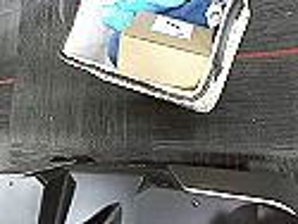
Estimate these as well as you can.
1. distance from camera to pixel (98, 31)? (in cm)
60.2
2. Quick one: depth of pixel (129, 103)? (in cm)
63.8
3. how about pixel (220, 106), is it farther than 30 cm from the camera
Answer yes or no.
yes
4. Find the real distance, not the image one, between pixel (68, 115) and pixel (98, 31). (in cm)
30.6
